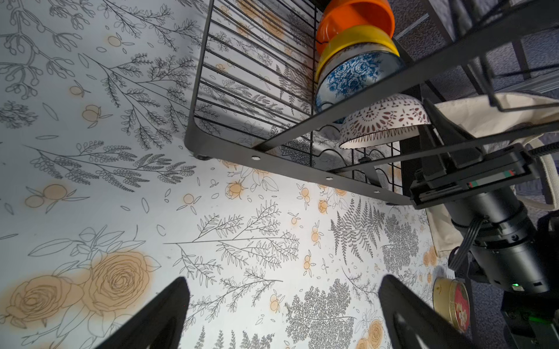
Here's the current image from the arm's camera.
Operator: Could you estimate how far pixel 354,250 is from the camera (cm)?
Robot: Its depth is about 32.0 centimetres.
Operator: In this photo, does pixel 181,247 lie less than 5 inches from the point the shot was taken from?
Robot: No
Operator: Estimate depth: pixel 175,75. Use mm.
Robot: I'd estimate 202 millimetres.
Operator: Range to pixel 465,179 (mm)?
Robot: It's roughly 185 millimetres from the lens.
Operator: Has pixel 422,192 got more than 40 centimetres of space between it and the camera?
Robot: No
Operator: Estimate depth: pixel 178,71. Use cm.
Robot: It's roughly 20.4 centimetres from the lens.
